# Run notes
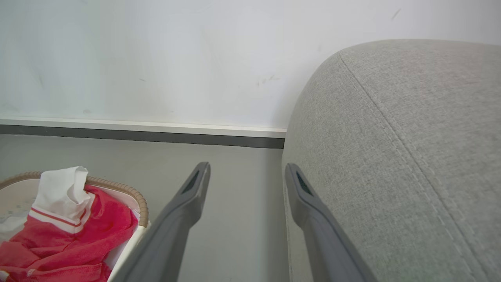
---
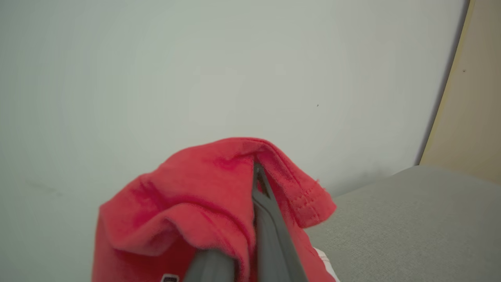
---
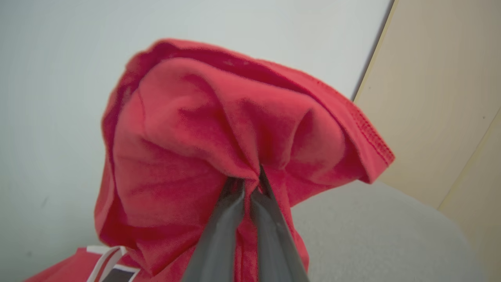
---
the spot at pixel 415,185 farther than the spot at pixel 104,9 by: 0.592m
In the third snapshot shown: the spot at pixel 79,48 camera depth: 0.222m
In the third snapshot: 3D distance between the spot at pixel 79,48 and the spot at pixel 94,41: 0.020m
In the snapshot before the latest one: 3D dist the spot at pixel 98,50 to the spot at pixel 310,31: 0.380m
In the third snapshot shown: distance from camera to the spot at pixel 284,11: 0.400m
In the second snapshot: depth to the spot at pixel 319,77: 0.436m
